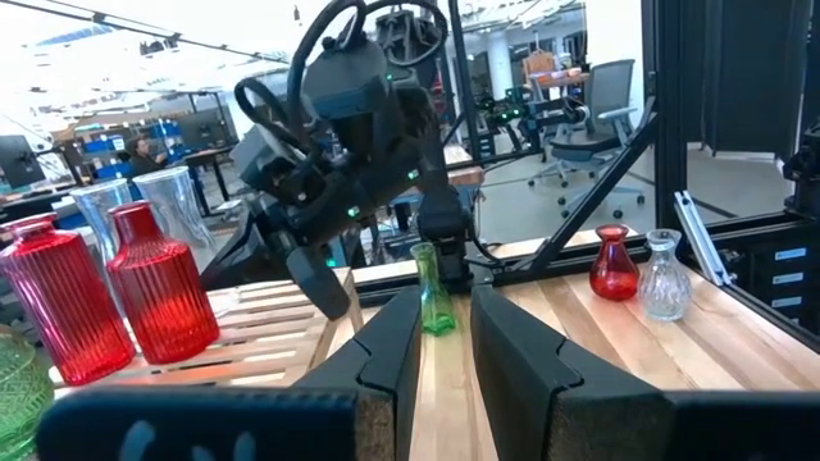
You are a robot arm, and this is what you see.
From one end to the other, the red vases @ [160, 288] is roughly 5.1 inches.
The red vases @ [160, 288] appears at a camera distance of 12.6 inches.
